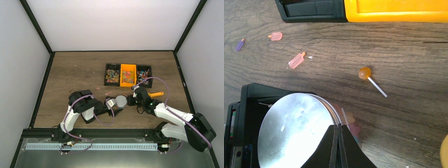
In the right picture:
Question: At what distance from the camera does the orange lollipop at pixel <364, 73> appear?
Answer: 15.9 cm.

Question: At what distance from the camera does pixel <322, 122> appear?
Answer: 11.8 cm.

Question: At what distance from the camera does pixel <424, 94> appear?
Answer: 13.7 cm.

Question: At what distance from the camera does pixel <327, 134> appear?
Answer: 7.7 cm.

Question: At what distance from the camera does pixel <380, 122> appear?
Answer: 15.0 cm.

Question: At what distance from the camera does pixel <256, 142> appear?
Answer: 15.8 cm.

